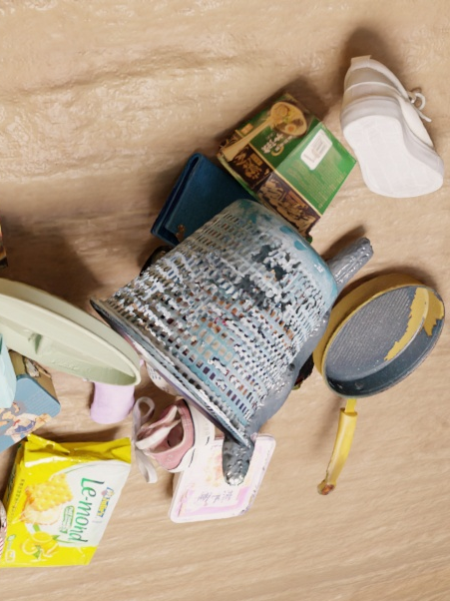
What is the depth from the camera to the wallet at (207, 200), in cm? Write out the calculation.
Edges: (158, 239), (227, 171)
Real size across the view: about 11.1 cm
Size in pixels = sqrt((227 - 158)^2 + (239 - 171)^2) = 97 px
Focal length: about 920 px
Depth = focal length * real size / size in pixels = 920 * 11.1 / 97 = 105.3 cm
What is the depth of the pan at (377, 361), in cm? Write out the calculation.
Edges: (444, 307), (319, 486)
Real size across the view: about 31.1 cm
Size in pixels = sqrt((444 - 319)^2 + (486 - 307)^2) = 218 px
Depth = focal length * real size / size in pixels = 920 * 31.1 / 218 = 131.2 cm
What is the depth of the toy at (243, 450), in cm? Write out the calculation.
Edges: (361, 238), (224, 478)
Real size across the view: about 35.0 cm
Size in pixels = sqrt((361 - 224)^2 + (478 - 238)^2) = 276 px
Depth = focal length * real size / size in pixels = 920 * 35.0 / 276 = 116.7 cm
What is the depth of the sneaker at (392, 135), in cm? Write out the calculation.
Edges: (365, 55), (406, 198)
Real size across the view: about 16.9 cm
Size in pixels = sqrt((406 - 365)^2 + (198 - 55)^2) = 149 px
Depth = focal length * real size / size in pixels = 920 * 16.9 / 149 = 104.3 cm
